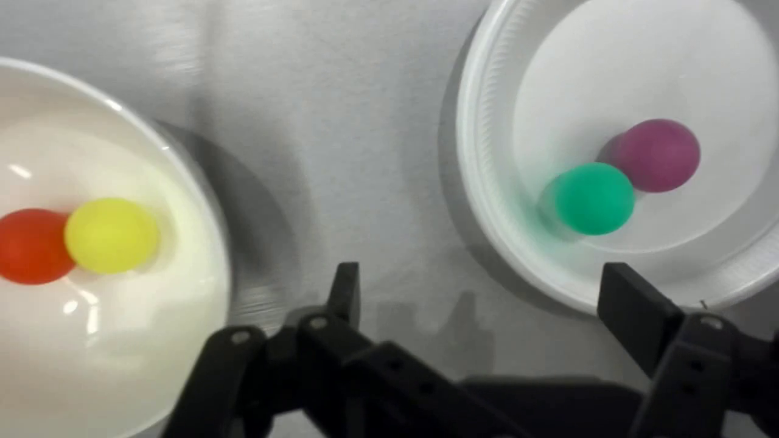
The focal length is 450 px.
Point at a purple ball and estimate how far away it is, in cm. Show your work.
Location: (658, 155)
Edges: (628, 130), (688, 180)
Apparent size = √((688 - 628)² + (180 - 130)²) = 78 px
True size ≈ 3.7 cm
Distance from the camera = focal length × true size / apparent size = 450 × 3.7 / 78 = 21.3 cm
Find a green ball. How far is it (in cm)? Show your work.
Location: (595, 199)
Edges: (594, 162), (594, 235)
Apparent size = 235 - 162 = 73 px
True size ≈ 3.6 cm
Distance from the camera = focal length × true size / apparent size = 450 × 3.6 / 73 = 22.2 cm
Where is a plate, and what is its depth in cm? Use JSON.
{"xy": [566, 79], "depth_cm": 24.5}
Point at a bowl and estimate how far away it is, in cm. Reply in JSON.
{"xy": [139, 340], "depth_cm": 25.5}
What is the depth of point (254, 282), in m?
0.27
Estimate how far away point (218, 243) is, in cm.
18.7
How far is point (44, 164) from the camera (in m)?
0.24
